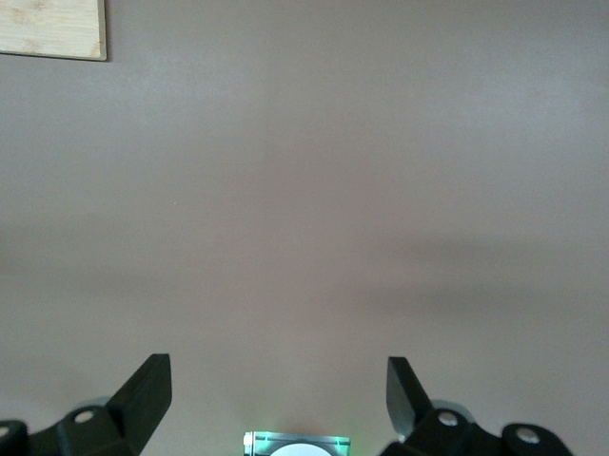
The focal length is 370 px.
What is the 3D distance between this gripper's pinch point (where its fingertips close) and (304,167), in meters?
0.424

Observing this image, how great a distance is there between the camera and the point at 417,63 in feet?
1.711

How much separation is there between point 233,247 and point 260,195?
0.314 ft

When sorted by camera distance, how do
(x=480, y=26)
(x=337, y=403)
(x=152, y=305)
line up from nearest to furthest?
(x=480, y=26) → (x=152, y=305) → (x=337, y=403)

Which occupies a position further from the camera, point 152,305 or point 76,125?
point 152,305

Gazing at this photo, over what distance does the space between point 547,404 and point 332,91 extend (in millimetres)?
656

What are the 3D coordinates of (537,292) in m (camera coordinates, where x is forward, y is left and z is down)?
(0.601, -0.379, 0.103)

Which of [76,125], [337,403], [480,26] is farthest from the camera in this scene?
[337,403]

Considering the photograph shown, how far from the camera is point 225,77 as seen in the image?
20.85 inches

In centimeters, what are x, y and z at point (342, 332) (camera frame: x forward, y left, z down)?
(62.3, -5.9, 17.4)

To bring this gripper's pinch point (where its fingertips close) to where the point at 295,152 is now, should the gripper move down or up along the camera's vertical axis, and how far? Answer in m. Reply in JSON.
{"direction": "up", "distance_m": 0.176}

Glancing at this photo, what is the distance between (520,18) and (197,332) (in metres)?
0.684

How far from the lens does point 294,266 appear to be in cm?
59.6

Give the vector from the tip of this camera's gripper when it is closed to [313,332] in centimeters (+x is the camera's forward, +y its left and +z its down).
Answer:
(46.0, -2.2, 11.6)

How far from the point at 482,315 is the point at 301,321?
0.304m

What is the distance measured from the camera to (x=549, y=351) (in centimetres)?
62.6

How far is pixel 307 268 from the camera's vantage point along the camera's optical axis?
1.959ft

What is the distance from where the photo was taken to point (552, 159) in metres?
0.550

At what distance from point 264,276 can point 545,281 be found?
0.460 metres

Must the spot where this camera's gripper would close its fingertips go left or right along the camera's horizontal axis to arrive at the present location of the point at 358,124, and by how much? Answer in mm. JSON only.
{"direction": "right", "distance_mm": 87}

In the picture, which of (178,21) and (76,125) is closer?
(178,21)

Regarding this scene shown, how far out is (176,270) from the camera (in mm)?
601

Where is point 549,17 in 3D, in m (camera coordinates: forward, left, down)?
(0.505, -0.336, -0.294)

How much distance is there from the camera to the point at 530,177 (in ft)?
1.828

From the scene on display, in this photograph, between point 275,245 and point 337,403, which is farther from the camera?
point 337,403

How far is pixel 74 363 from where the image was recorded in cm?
64.5

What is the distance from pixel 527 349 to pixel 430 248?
0.837ft
